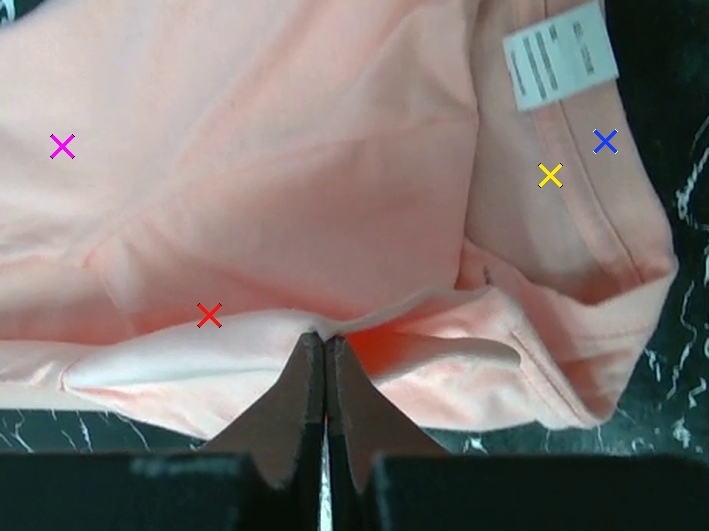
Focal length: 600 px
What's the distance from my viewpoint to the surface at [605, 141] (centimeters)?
20.9 cm
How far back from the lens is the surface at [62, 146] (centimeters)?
29.2 cm
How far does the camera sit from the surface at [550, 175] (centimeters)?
21.7 cm
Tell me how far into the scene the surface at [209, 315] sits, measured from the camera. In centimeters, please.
30.3 cm
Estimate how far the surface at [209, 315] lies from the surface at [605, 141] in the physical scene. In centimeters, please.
19.8 cm
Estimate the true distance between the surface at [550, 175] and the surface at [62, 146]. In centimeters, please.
22.9 cm
